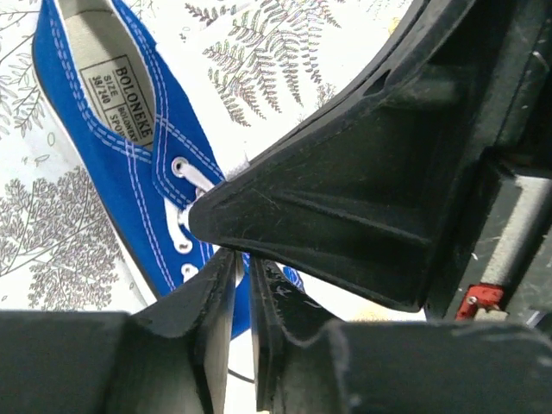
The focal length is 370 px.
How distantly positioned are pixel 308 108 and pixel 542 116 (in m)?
0.198

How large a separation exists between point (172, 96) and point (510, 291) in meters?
0.154

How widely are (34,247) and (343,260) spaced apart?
0.595ft

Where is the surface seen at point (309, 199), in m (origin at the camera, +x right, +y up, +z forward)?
(0.010, 0.002, 0.116)

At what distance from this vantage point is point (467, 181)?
0.300 ft

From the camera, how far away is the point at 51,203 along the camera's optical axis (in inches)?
8.11

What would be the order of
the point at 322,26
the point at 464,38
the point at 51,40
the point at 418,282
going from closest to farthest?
the point at 464,38 < the point at 418,282 < the point at 51,40 < the point at 322,26

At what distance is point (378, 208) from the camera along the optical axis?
0.370ft

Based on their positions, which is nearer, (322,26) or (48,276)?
(48,276)

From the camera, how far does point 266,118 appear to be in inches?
10.20

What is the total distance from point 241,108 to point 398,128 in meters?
0.167

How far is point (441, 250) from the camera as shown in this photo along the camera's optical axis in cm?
10.2

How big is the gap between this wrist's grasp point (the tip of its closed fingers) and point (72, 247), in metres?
0.125

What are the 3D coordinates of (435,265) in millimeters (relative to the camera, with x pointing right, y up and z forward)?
(43, -16, 105)

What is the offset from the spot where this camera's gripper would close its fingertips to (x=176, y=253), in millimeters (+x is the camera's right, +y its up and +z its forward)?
(-37, -4, 42)

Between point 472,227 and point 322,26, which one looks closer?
point 472,227

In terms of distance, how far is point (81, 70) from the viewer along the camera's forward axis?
19.3cm

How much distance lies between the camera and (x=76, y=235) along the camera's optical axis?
0.697 feet

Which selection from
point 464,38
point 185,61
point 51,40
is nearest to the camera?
point 464,38

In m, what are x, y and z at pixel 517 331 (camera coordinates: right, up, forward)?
(0.021, -0.011, 0.035)

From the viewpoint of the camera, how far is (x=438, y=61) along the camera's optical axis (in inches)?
3.42

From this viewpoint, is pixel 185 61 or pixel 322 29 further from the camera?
pixel 322 29

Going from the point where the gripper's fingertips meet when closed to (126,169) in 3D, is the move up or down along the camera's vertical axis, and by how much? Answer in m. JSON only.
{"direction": "up", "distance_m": 0.038}

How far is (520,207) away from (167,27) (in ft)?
0.722

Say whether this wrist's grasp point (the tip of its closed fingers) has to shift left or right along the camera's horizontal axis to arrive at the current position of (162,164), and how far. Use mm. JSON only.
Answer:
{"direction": "left", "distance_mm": 39}

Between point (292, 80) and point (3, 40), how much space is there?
0.584 ft

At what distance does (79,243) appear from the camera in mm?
213
